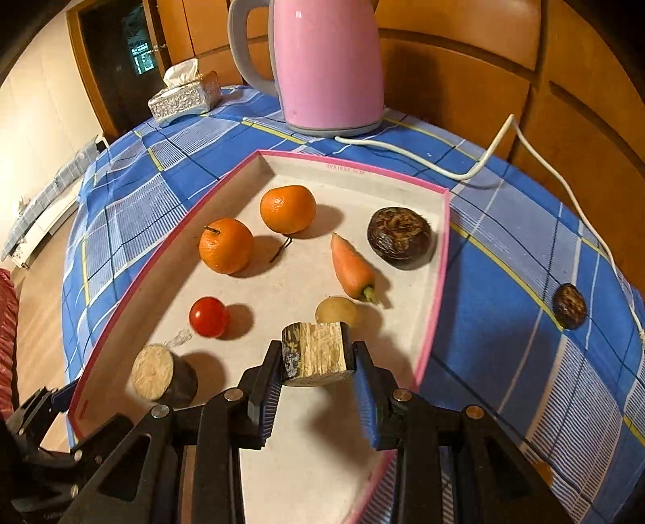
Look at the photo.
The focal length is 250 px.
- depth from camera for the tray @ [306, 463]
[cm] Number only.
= 10.8
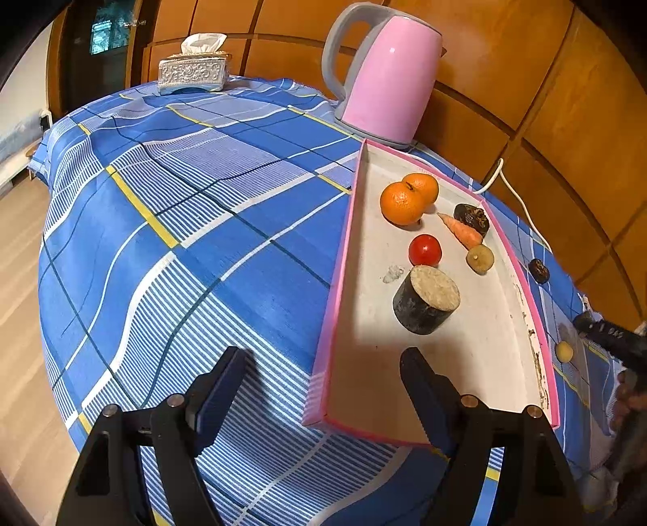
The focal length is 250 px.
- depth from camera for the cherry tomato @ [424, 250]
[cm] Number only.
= 16.9
